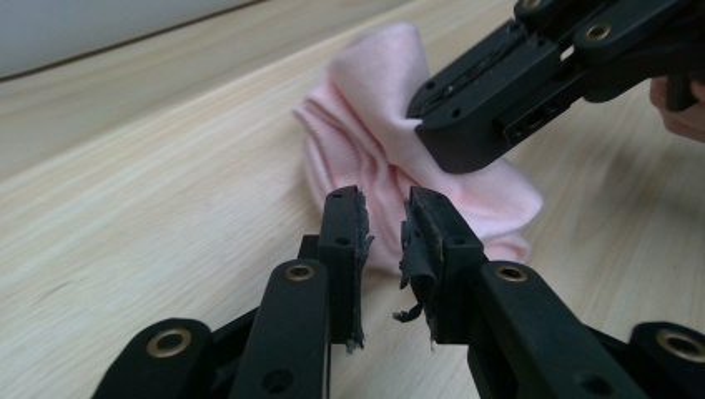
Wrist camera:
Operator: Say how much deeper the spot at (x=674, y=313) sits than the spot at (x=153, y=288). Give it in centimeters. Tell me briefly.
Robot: My estimate is 3.9 cm.
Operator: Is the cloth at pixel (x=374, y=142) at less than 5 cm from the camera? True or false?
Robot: False
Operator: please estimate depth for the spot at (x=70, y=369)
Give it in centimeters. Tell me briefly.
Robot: Depth: 9.4 cm.
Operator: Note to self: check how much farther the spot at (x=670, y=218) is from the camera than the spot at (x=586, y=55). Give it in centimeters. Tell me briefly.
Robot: Roughly 9.7 cm farther from the camera.
